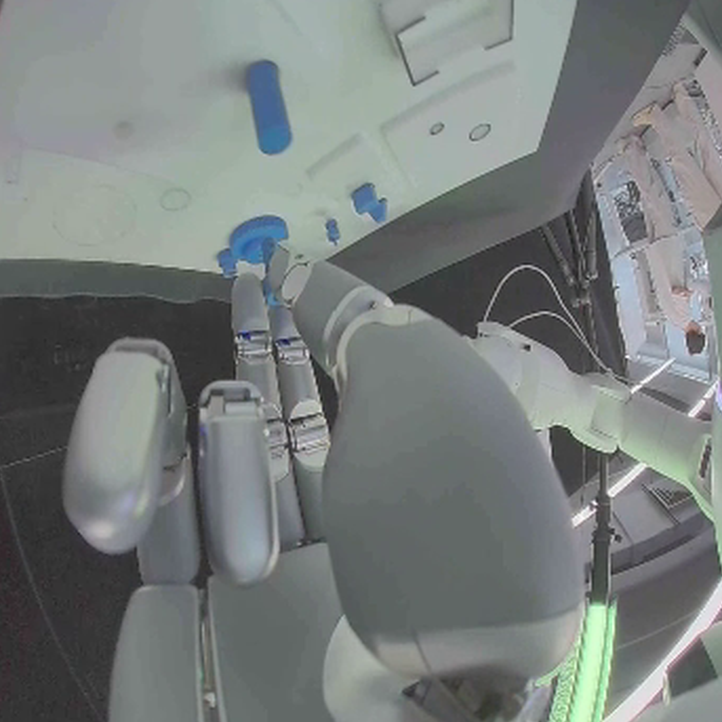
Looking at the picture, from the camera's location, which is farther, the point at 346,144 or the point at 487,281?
the point at 487,281

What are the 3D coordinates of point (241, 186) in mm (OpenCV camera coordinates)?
(-94, -111, 198)

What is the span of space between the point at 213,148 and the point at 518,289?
765 mm

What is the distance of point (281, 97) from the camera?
4.29 inches

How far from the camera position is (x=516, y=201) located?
16.62 inches

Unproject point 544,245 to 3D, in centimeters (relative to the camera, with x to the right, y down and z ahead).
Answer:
(50.7, -25.9, 67.3)

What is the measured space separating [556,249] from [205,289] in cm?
81.9

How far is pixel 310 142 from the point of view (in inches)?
7.22

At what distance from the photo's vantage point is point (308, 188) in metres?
0.234

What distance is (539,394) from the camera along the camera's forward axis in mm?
353

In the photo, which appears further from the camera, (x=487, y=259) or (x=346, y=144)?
(x=487, y=259)

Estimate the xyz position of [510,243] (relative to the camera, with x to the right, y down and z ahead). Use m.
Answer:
(0.403, -0.256, 0.685)

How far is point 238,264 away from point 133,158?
0.626ft

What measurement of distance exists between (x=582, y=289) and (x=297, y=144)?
2.561ft

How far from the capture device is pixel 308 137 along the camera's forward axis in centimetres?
17.8

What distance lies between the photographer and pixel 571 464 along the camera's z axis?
1.071m

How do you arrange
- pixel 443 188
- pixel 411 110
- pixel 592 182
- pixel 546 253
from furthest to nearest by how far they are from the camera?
pixel 546 253 → pixel 592 182 → pixel 443 188 → pixel 411 110

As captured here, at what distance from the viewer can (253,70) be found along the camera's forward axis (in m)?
0.108

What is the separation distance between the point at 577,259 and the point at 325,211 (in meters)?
0.758

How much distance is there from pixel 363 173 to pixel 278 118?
0.479 feet

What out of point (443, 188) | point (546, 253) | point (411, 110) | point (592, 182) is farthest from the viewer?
point (546, 253)

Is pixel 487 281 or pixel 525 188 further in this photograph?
pixel 487 281

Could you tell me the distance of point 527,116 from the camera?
0.211 m
